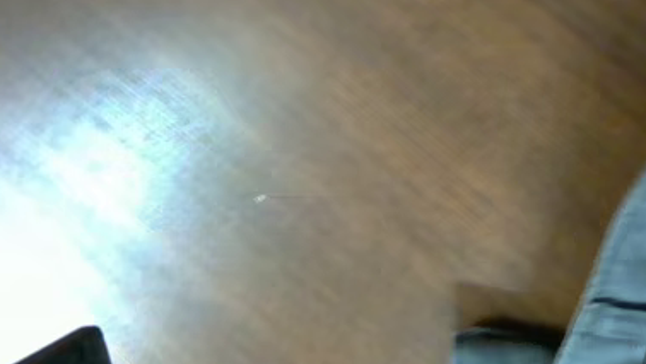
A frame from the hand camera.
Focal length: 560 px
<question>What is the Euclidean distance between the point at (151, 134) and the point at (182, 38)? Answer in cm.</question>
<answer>4.6 centimetres.</answer>
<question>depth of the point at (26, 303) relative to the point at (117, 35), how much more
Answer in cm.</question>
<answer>7.3 centimetres.</answer>
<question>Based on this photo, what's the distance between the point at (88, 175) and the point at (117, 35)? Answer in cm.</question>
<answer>7.0 centimetres.</answer>
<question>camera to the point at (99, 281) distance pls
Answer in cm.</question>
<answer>29.2 centimetres.</answer>
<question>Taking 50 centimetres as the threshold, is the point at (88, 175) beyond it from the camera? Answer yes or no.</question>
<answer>No.</answer>
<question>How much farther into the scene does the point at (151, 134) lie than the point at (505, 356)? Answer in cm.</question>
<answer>4.0 centimetres.</answer>
